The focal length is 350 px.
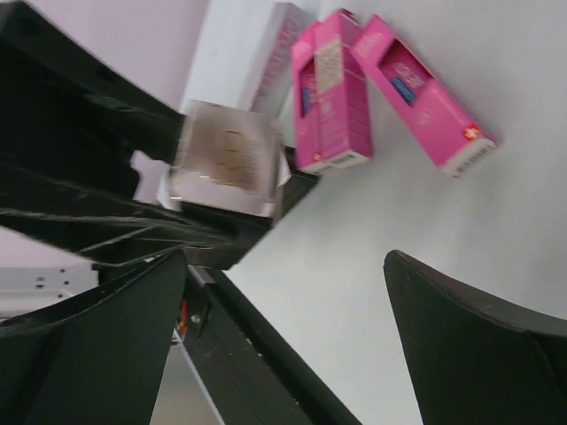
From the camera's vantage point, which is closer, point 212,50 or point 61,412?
point 61,412

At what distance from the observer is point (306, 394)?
13.98 inches

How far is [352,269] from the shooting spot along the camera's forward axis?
1.085 feet

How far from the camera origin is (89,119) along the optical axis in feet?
0.60

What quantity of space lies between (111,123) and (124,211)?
66mm

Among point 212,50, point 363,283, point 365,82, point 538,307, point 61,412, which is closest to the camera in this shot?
point 61,412

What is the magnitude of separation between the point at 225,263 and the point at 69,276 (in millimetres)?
372

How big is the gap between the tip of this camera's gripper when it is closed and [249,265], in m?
0.32

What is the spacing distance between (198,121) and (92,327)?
9.1 cm

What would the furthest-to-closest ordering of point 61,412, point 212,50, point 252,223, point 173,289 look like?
1. point 212,50
2. point 252,223
3. point 173,289
4. point 61,412

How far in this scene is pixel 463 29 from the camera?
27.6 cm

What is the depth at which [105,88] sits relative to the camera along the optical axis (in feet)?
0.54

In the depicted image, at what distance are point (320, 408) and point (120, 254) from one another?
10.18 inches

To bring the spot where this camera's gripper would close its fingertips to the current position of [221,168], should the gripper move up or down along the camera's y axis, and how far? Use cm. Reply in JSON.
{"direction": "up", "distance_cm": 3.5}

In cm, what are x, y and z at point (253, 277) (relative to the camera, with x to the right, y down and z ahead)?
(-4.4, 8.2, 45.4)

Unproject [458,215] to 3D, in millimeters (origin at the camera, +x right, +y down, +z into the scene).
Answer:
(129, 1, 260)

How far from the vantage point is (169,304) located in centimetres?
12.8

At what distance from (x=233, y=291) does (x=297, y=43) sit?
334mm

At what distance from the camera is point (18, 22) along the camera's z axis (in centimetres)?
14.4

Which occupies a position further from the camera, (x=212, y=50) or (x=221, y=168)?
(x=212, y=50)

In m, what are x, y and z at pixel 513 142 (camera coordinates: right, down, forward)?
(0.157, -0.050, 0.237)

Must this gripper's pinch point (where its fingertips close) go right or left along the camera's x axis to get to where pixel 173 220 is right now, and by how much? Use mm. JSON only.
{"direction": "left", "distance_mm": 50}

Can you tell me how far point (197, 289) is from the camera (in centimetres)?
55.3

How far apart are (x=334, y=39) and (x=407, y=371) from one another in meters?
0.31

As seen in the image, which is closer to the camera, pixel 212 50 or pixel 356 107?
pixel 356 107

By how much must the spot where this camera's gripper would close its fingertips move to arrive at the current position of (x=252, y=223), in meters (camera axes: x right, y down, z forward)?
(-0.014, -0.013, 0.004)

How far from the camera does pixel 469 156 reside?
0.803 feet
